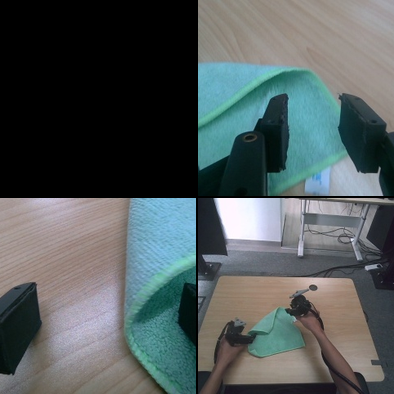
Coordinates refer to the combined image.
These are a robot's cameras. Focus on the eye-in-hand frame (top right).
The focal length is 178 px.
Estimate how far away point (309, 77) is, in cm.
19.4
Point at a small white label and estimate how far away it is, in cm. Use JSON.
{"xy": [318, 184], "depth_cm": 15.1}
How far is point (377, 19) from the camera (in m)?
0.246
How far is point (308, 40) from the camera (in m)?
0.227
